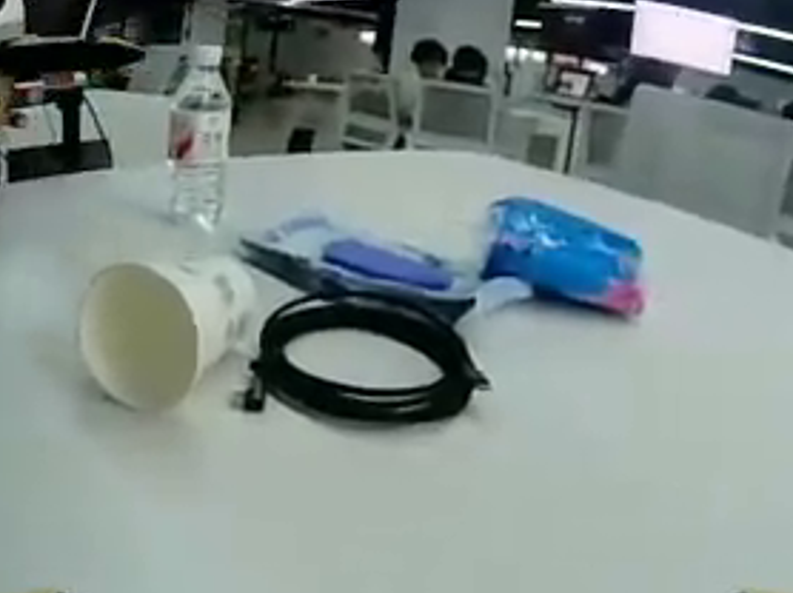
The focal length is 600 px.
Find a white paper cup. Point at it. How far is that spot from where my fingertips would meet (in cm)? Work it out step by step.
Where the fingertips would meet: pixel (417, 573), depth ~ 12.8 cm
White paper cup: pixel (158, 323), depth ~ 27.4 cm
Ahead = object depth - fingertip depth = 27.4 - 12.8 = 14.6 cm
Right of the fingertips ~ -11.1 cm
Down from the fingertips ~ -5.8 cm
Total distance = sqrt(ahead**2 + right**2 + down**2) = sqrt(14.6**2 + (-11.1)**2 + (-5.8)**2) = 19.2 cm
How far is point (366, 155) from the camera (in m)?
1.06
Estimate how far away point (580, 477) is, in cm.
26.7
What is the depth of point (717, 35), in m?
3.45
